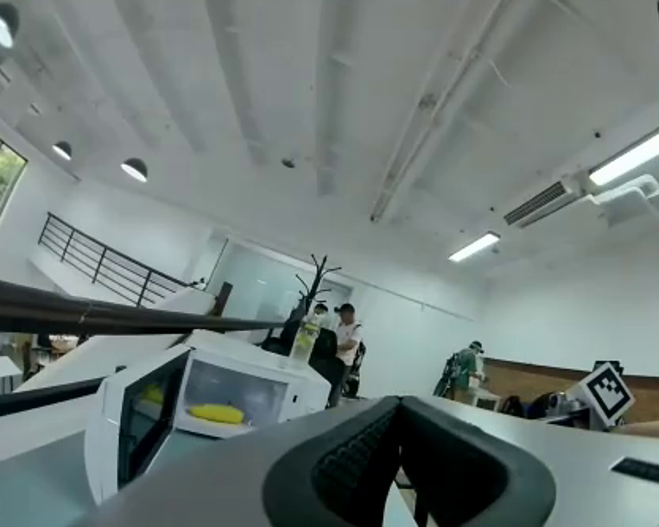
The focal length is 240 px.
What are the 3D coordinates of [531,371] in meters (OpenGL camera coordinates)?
(3.005, -1.668, -2.580)

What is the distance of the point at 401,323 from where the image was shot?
4.369 metres

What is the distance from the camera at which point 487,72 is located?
4.867ft

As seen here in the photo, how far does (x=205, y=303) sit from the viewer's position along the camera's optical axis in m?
3.893

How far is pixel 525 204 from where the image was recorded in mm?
1851

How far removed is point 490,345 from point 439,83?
4.333m

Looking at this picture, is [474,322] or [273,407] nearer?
[273,407]

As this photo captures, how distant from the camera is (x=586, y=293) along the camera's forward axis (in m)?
2.006

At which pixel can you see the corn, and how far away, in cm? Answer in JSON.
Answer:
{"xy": [219, 417], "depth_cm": 63.6}

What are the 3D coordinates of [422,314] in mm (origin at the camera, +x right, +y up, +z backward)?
(1792, -1002, -4370)

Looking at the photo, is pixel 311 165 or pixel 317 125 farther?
pixel 311 165

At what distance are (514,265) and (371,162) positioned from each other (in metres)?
3.121

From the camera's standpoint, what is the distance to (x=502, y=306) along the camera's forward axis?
12.114ft

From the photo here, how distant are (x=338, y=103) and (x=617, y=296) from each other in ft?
14.045

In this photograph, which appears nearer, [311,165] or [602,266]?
[602,266]

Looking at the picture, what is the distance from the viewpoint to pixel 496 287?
4.043 metres

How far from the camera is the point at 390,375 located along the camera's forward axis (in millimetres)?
4148

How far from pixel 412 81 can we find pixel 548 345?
391.1 centimetres
